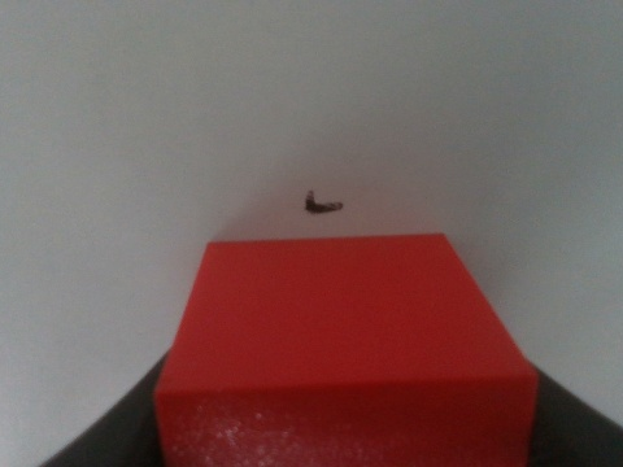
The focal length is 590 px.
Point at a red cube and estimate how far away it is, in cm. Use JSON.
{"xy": [345, 362], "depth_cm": 8.2}
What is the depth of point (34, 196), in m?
0.112
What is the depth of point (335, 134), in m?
0.110
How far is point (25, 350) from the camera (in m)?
0.123
